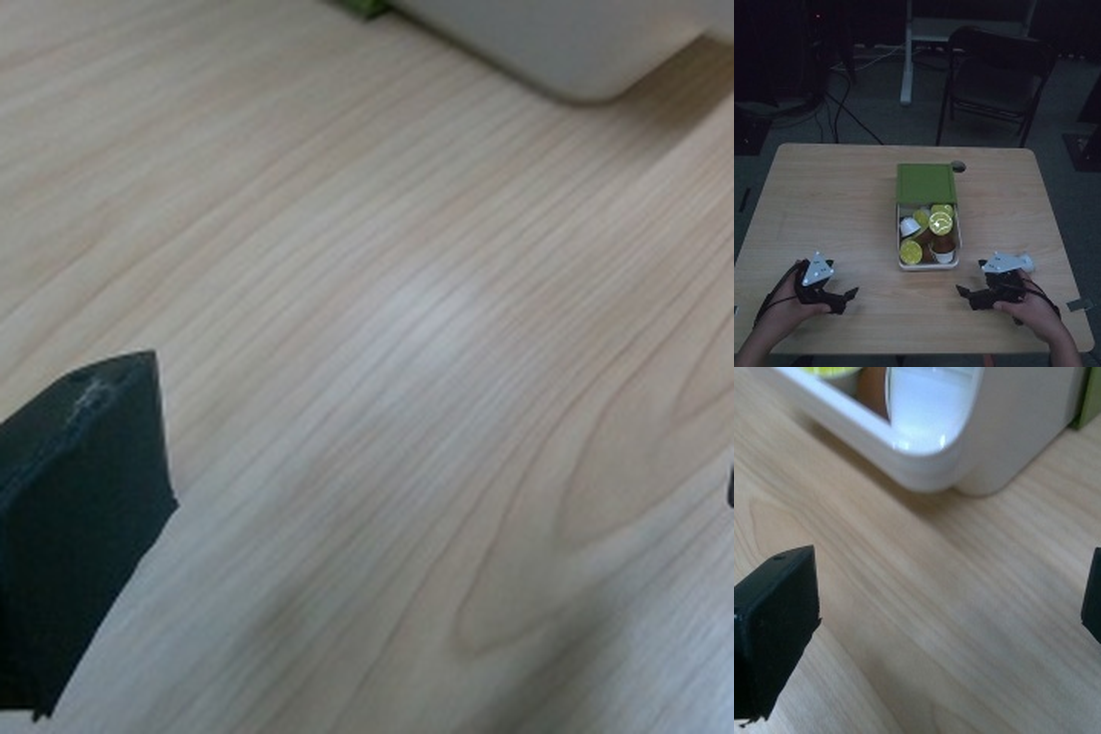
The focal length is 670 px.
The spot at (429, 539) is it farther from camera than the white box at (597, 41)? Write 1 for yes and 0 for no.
0
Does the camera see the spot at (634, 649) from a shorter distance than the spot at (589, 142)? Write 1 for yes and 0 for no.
1
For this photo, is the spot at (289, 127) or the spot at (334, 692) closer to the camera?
spot at (334, 692)
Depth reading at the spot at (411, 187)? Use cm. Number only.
18.0
